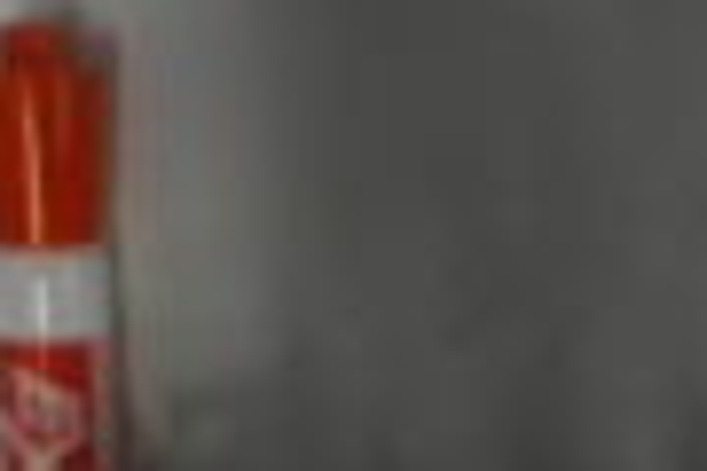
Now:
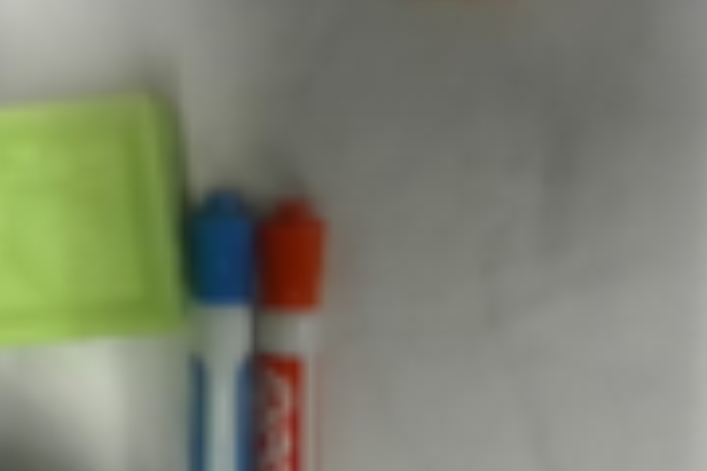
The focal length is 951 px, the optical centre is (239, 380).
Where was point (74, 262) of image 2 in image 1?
out of view
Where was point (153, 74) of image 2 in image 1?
out of view
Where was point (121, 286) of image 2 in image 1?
out of view
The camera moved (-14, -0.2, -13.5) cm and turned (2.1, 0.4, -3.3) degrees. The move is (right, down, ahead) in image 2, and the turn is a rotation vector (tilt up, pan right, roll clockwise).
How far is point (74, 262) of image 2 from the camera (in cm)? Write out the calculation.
In image 1: out of view, so can't triangulate
Depth: about 21.9 cm
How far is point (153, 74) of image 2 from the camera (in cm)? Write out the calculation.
In image 1: out of view, so can't triangulate
Depth: about 25.5 cm
